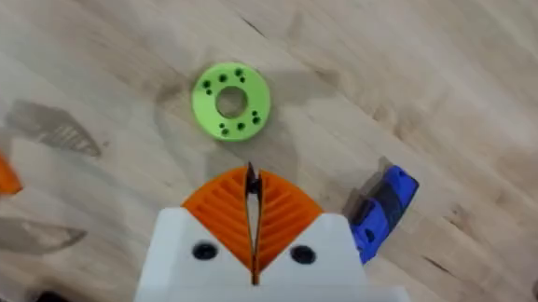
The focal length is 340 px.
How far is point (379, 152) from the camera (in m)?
0.450
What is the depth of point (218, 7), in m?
0.392
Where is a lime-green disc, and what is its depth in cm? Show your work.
Pixel: (231, 101)
Edge pixels: (231, 62), (231, 140)
Size in pixels = 140 − 62 = 78 px
True size ≈ 8.9 cm
Distance from the camera = focal length × true size ÷ size in pixels = 340 × 8.9 ÷ 78 = 38.8 cm
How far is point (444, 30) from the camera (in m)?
0.444
